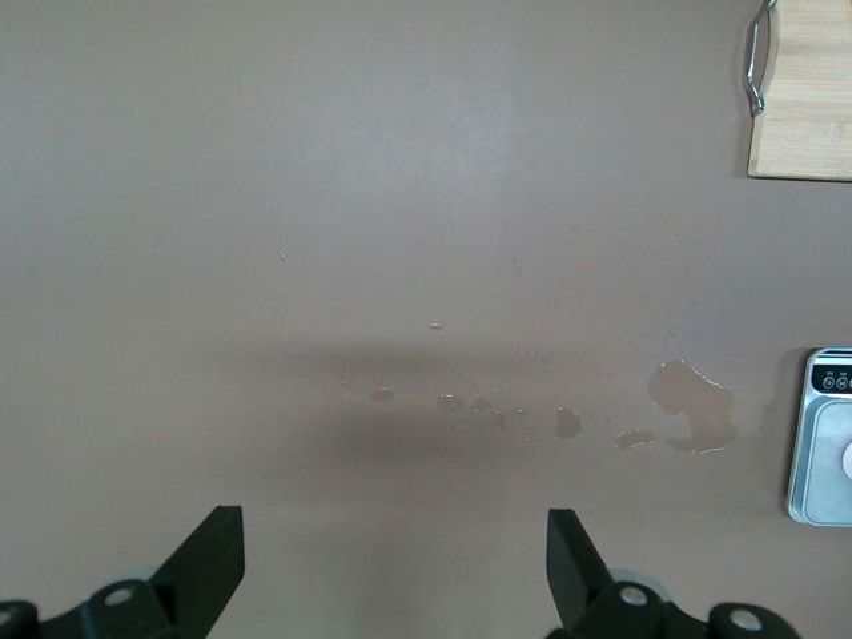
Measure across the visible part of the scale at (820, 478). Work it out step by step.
Real size ≈ 19.4 cm
Edge pixels: (820, 350), (820, 525)
Size in pixels = 525 − 350 = 175 px
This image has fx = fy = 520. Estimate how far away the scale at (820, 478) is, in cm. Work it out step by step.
Depth = focal length × real size / size in pixels = 520 × 19.4 / 175 = 57.6 cm
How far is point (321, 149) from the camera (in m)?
0.525
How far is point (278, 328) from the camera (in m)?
0.558
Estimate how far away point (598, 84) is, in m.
0.516
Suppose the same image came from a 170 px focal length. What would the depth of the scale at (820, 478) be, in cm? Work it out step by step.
Depth = focal length × real size / size in pixels = 170 × 19.4 / 175 = 18.8 cm
